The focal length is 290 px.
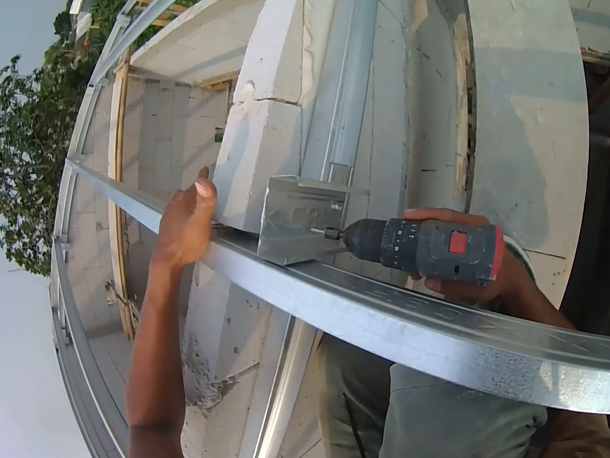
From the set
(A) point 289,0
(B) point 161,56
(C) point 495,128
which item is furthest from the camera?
(B) point 161,56

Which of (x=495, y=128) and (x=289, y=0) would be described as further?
(x=495, y=128)

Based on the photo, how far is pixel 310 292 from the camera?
0.22m

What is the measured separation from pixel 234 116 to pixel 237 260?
18.0cm

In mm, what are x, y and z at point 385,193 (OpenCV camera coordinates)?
(167, -71, 581)

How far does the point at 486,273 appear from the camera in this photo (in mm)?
203

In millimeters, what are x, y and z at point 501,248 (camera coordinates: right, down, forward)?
(162, 20, 199)

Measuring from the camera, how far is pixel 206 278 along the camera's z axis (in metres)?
0.34

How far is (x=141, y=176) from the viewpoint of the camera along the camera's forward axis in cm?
265.0

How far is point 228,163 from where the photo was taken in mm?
330

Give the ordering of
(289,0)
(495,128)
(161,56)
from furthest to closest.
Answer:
(161,56) > (495,128) > (289,0)

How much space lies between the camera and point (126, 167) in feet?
8.20

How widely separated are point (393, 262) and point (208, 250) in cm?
19.2

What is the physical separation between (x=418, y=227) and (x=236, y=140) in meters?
0.23

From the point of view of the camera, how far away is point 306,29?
1.031 feet

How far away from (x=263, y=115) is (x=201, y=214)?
130 mm

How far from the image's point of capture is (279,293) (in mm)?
238

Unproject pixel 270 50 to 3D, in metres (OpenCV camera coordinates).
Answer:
(-0.041, -0.221, 0.309)

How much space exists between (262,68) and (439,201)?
3.004ft

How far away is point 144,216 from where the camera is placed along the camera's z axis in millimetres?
435

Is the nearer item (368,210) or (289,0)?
(289,0)

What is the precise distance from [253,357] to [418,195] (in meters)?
0.61

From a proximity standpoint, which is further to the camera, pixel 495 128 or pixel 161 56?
pixel 161 56
